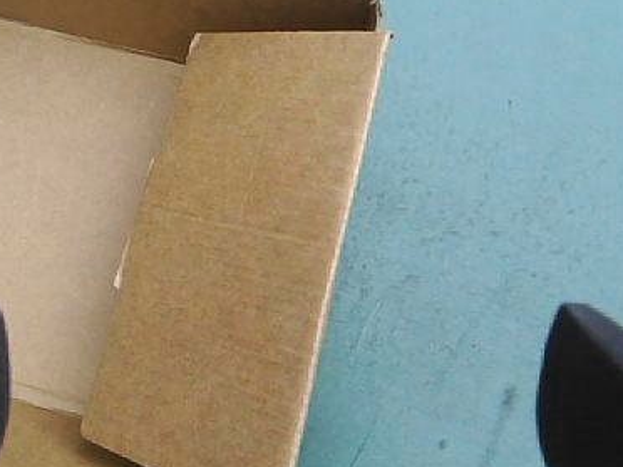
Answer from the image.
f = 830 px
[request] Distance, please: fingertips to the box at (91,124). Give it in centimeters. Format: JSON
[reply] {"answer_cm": 31.7}
